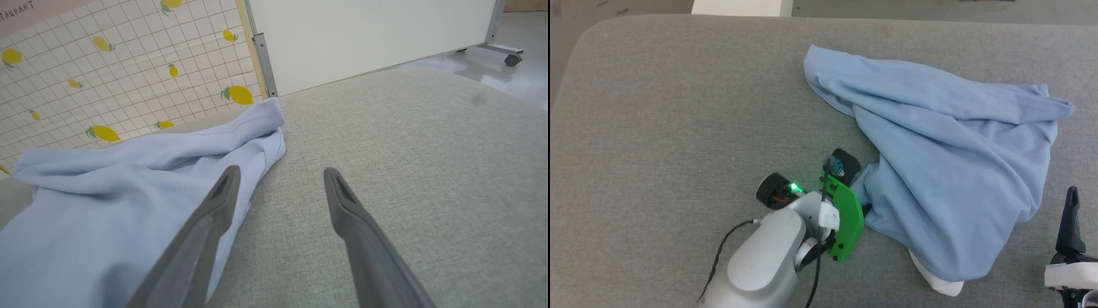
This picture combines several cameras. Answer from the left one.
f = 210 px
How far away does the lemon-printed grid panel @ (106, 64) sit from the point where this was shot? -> 71.0 cm
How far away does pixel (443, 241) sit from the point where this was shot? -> 13.1 cm
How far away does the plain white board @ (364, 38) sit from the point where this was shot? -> 93.8 cm
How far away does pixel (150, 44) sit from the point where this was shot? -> 69.7 cm
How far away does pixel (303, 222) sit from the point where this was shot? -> 15.4 cm
